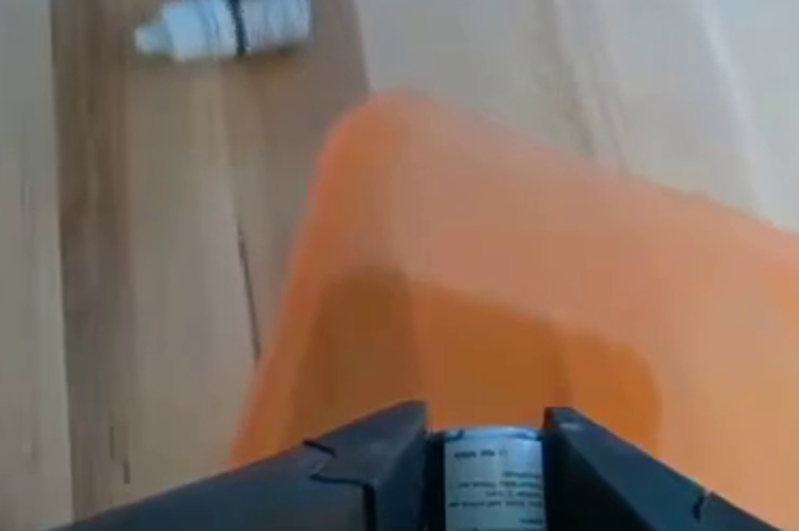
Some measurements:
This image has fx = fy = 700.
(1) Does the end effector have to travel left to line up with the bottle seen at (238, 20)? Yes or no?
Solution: Yes.
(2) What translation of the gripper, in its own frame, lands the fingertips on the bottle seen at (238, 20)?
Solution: Left: 0.064 meters, up: 0.065 meters, forward: 0.112 meters.
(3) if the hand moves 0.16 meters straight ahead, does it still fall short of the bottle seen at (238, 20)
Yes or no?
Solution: No.
